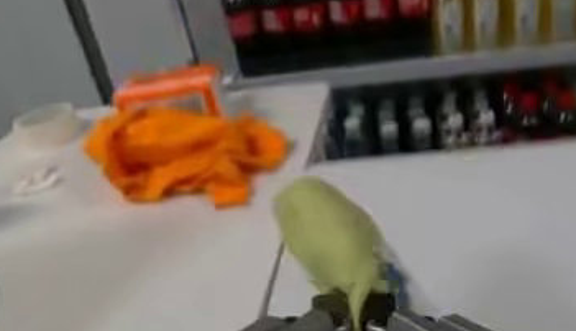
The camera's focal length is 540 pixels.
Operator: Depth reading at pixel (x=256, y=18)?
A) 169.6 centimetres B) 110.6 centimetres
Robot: B)
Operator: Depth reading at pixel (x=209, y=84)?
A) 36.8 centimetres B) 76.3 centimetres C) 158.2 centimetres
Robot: B)
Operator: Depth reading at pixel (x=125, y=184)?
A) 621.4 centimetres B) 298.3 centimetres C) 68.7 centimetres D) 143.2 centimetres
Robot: C)
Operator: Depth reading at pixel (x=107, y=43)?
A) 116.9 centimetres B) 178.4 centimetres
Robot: B)
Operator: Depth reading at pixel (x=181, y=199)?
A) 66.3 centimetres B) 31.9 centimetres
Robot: A)
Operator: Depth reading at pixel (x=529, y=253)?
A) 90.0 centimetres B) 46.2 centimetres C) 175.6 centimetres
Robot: B)
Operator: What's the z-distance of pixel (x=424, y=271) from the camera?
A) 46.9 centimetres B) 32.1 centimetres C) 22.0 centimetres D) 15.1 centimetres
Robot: A)
